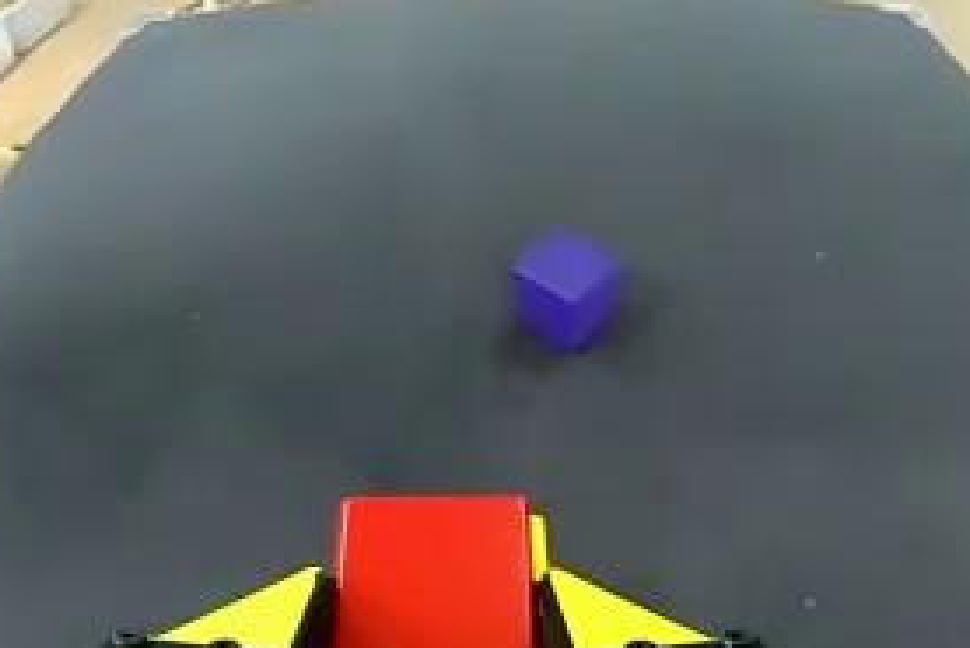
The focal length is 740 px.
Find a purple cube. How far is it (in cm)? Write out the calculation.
Pixel: (565, 274)
Endpoints: (536, 334), (594, 246)
Size in pixels = √((594 - 536)² + (334 - 246)²) = 105 px
Physical size ≈ 4.1 cm
Distance = focal length × physical size / size in pixels = 740 × 4.1 / 105 = 28.9 cm
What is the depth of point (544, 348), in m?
0.293
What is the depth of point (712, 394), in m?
0.269
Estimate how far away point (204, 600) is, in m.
0.226
